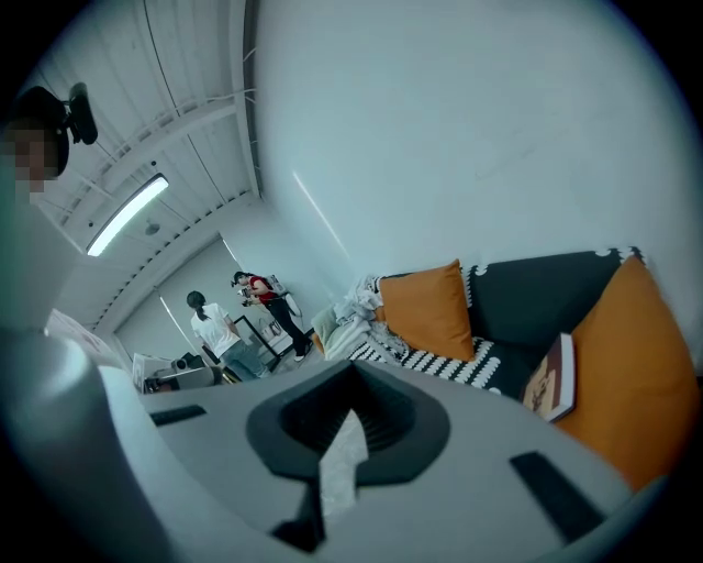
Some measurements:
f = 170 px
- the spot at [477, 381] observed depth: 410 mm
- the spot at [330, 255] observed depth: 1798 mm
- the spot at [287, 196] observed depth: 1799 mm
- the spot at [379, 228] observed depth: 908 mm
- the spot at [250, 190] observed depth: 2621 mm
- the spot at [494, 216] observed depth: 409 mm
